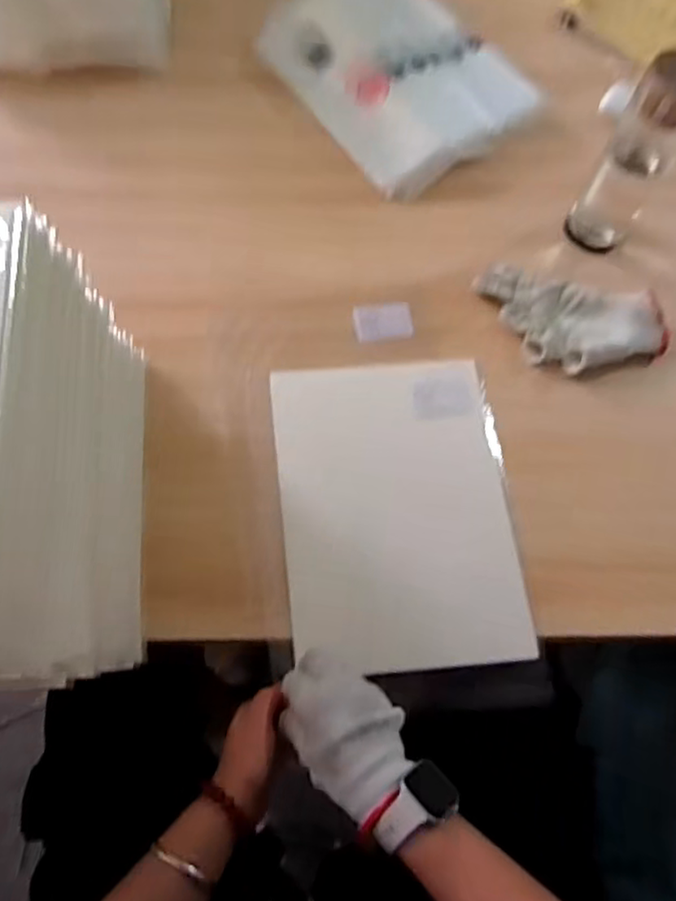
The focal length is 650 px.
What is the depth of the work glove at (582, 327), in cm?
64.6
